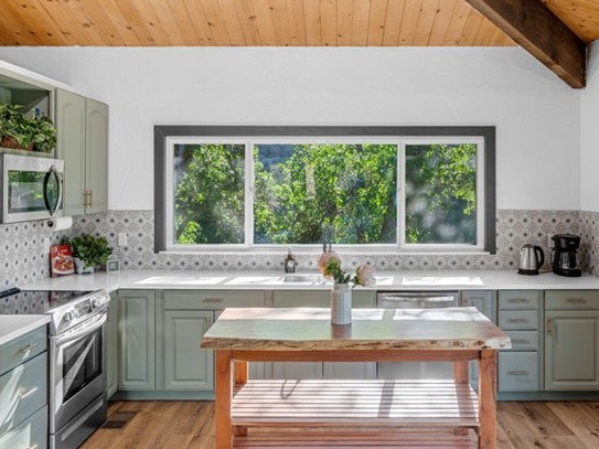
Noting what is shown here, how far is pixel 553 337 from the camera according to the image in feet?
15.1

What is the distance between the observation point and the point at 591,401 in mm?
4605

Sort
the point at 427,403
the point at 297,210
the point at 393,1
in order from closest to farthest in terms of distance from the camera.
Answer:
the point at 427,403
the point at 393,1
the point at 297,210

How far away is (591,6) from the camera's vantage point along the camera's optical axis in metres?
4.11

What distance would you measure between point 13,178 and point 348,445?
7.63 ft

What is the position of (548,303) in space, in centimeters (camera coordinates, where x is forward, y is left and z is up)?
(458, -177, -57)

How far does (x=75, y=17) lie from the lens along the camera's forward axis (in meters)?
4.98

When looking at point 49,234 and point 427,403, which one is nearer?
point 427,403

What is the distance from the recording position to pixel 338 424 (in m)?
3.07

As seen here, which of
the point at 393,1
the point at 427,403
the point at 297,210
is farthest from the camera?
the point at 297,210

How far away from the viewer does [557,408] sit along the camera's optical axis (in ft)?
14.8

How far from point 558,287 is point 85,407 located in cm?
320

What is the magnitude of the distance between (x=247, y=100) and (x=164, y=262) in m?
1.45

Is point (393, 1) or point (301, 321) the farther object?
point (393, 1)

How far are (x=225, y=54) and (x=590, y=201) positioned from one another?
10.1 ft

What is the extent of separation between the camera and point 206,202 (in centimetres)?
553

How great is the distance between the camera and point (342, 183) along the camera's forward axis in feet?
17.9

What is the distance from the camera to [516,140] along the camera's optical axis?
523cm

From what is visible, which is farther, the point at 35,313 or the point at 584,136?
the point at 584,136

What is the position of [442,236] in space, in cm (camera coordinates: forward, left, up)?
(540, -119, -10)

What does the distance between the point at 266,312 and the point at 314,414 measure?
72 cm

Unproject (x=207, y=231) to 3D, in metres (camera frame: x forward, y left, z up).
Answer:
(5.52, 0.74, -0.06)

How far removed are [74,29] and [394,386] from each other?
3.56m
